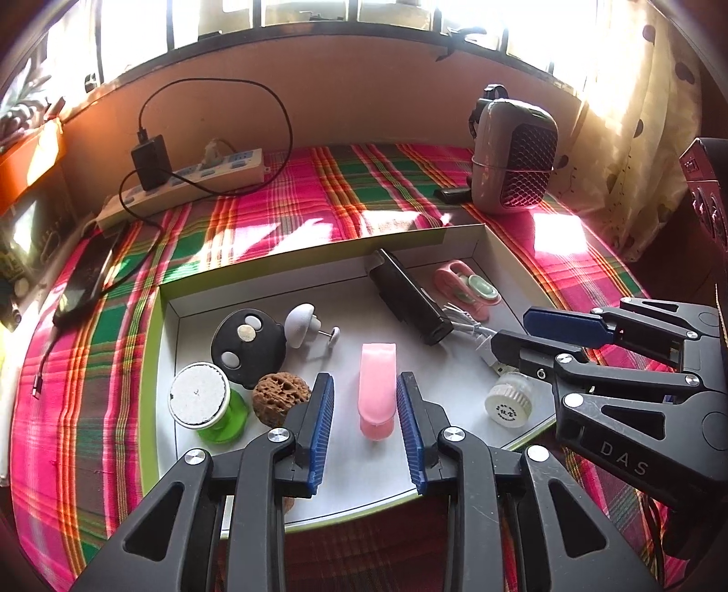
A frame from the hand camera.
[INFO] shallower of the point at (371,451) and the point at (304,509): The point at (304,509)
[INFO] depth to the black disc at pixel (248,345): 0.139 m
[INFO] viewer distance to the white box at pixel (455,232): 0.195 m
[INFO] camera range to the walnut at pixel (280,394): 0.119 m
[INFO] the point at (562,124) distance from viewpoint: 0.414 m
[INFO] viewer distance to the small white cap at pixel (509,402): 0.122 m
